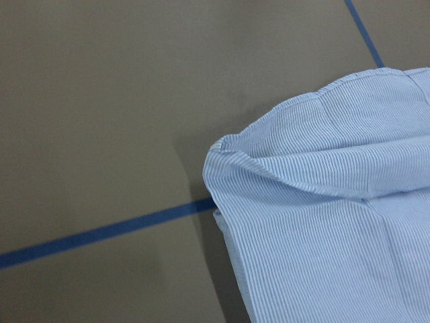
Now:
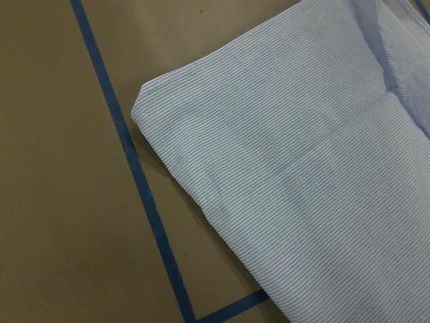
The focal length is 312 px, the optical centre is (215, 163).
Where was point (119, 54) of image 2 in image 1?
out of view
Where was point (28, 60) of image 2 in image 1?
out of view
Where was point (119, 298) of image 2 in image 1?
out of view
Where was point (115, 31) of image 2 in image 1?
out of view
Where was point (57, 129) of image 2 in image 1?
out of view
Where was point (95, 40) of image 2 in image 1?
out of view
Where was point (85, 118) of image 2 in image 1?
out of view
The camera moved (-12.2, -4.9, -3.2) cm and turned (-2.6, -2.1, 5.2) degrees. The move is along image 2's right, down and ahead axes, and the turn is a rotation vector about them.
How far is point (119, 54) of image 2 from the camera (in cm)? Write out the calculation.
In image 1: out of view, so can't triangulate
Depth ≈ 30.3 cm
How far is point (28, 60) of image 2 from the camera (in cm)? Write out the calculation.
In image 1: out of view, so can't triangulate
Depth ≈ 28.5 cm
